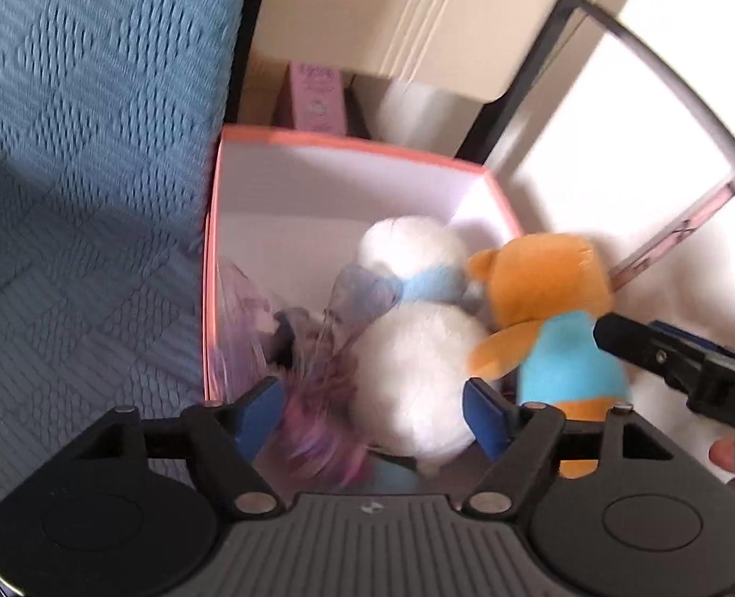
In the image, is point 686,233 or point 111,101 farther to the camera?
point 686,233

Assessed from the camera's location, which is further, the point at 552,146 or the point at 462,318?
the point at 552,146

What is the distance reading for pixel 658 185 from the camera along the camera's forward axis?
1.198 feet

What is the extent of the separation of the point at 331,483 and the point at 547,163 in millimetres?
531

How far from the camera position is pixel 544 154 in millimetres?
541

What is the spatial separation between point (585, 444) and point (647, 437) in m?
0.017

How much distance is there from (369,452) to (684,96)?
1.731 feet

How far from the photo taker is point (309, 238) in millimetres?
494

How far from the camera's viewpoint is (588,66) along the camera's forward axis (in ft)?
1.445

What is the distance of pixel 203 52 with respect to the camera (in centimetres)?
24.0

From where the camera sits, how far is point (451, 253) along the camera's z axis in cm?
35.6

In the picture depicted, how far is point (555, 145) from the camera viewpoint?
52.0cm

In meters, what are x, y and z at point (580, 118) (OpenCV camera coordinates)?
(0.307, -0.261, 0.468)

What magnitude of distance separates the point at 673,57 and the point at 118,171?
0.661 meters

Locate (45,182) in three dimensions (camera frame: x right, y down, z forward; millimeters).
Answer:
(-323, -115, 285)

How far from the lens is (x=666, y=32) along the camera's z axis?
1.041ft

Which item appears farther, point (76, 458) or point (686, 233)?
point (686, 233)

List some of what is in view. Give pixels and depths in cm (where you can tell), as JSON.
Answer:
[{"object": "pink box", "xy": [210, 288]}, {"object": "purple ribbon", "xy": [316, 414], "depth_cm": 30.9}]
